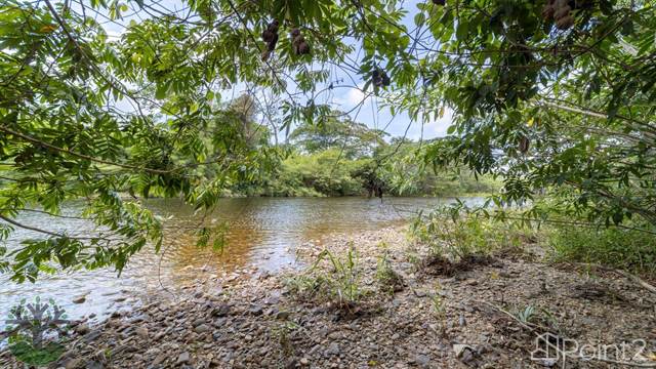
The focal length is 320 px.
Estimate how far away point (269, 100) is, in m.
3.141
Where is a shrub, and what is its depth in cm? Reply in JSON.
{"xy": [332, 279], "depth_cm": 440.3}
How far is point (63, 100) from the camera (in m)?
2.139
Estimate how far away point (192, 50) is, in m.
2.640
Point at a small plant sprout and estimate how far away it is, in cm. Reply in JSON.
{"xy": [387, 275], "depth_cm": 437.4}
